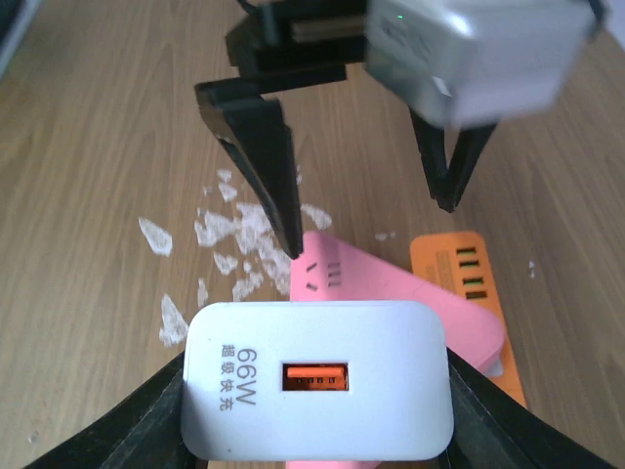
The spot at (x=468, y=354) further away than the spot at (x=188, y=205)? Return a boolean.

False

I'm checking: the spot at (x=268, y=71) further than 8 centimetres from the camera? Return a boolean.

True

Check whether the distance from the camera to the spot at (x=272, y=39) is below 5.2 centimetres. Return a boolean.

False

the depth at the spot at (x=322, y=235)?

Depth: 24.8 centimetres.

Estimate depth: the spot at (x=502, y=250).

That's 30.8 centimetres.

Now find how far the spot at (x=468, y=354) is from the spot at (x=272, y=39).

It comes to 16.8 centimetres.

What's the depth to the spot at (x=574, y=351)?

Somewhere near 27.1 centimetres.

